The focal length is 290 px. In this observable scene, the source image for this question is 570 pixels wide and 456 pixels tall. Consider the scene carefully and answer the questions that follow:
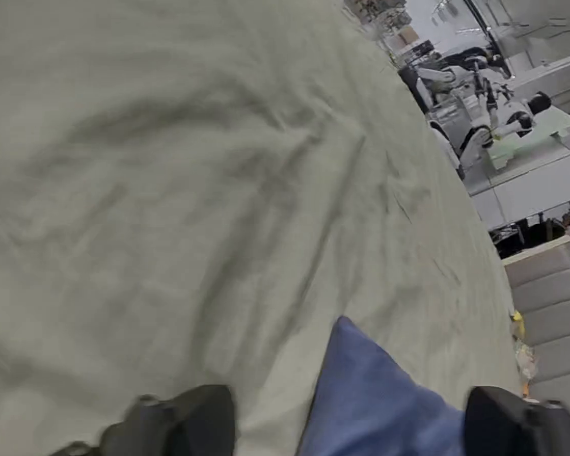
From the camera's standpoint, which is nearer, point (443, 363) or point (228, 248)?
point (228, 248)

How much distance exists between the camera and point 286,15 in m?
0.288

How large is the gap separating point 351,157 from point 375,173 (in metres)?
0.041

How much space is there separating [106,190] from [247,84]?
0.401 ft

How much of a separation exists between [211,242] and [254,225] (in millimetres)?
27

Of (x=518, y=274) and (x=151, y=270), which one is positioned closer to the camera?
(x=151, y=270)

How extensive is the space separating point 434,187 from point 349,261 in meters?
0.394

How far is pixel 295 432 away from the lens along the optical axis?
103mm

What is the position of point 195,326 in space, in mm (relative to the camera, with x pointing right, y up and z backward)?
(-34, -34, -99)

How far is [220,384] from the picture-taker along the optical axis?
0.094 meters

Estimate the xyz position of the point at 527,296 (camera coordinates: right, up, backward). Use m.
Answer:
(1.013, -0.278, -0.901)

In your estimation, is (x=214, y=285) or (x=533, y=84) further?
(x=533, y=84)

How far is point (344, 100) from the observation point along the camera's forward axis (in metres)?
0.298

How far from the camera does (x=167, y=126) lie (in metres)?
0.124

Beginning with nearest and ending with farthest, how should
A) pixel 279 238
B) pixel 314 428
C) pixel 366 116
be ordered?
pixel 314 428
pixel 279 238
pixel 366 116

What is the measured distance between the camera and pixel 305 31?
12.12 inches

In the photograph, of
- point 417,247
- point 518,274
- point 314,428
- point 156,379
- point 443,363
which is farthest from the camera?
point 518,274

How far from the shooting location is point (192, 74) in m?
0.147

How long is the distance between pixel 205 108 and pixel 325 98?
153 mm

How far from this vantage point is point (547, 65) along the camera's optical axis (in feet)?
12.134

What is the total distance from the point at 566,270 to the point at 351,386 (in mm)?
1336

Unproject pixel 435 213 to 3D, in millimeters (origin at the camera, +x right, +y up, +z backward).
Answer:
(235, 27, -415)

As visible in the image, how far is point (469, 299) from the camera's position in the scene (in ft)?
1.330
